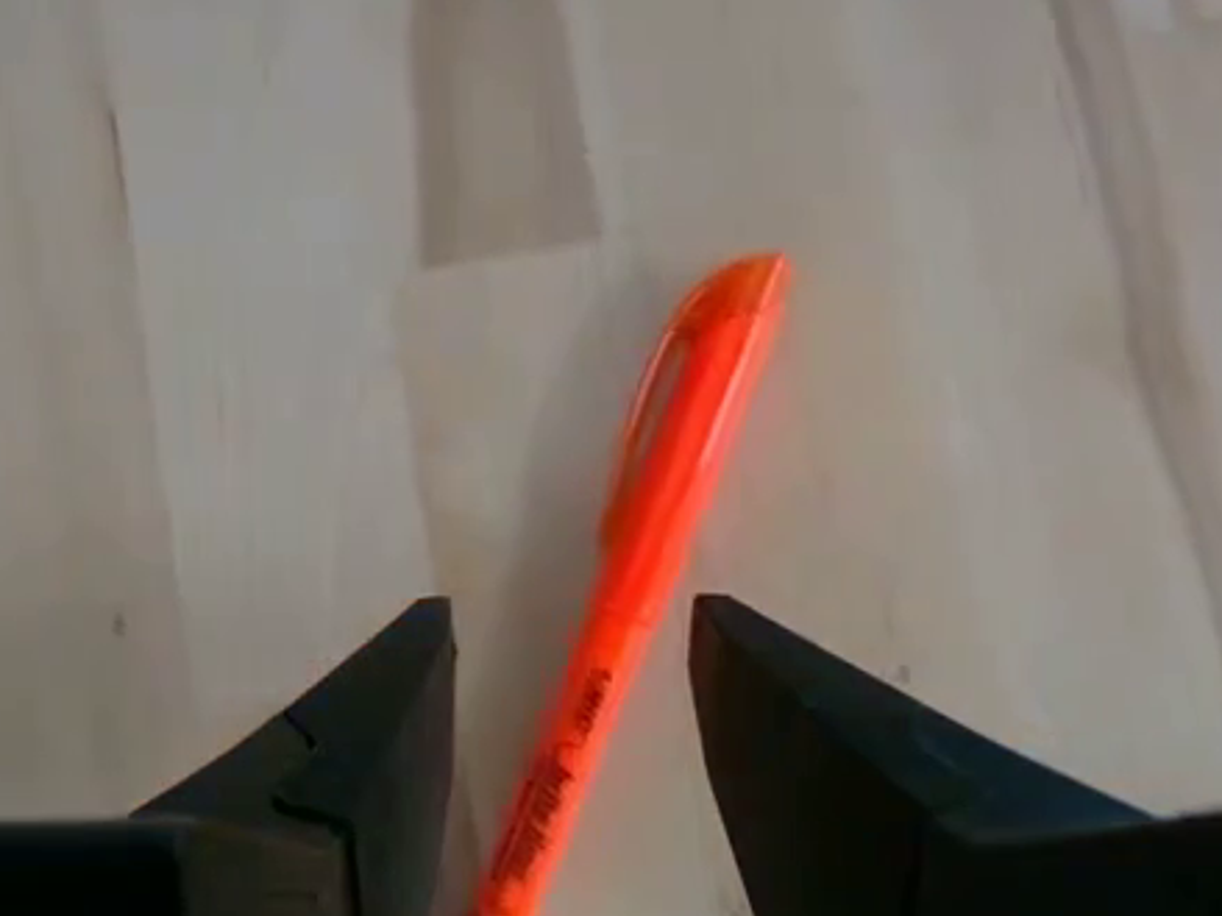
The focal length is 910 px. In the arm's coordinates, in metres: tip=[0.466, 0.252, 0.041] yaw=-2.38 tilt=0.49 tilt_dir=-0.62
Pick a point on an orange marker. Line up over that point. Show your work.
Orange marker: pixel (727, 318)
Where the gripper would land: (589, 624)
Error right in the picture ≈ 0.024 m
Error up in the picture ≈ 0.051 m
Picture right, in the arm's axes = (cos(yaw), sin(yaw)) = (cos(-2.38), sin(-2.38)) = (-0.724, -0.690)
Picture up, in the arm's axes = (-sin(yaw), cos(yaw)) = (0.690, -0.724)
Move = error right × picture right + error up × picture up = 0.024 × (-0.724, -0.690) + 0.051 × (0.690, -0.724) = (0.018, -0.053) m
Goal = tip + move = (0.466, 0.252) + (0.018, -0.053) = (0.484, 0.199) m
Length of the move = √(0.018² + (-0.053)²) = 0.056 m
Lined up before the move (within 0.02 m)? 0.056 ≥ 0.02, so no
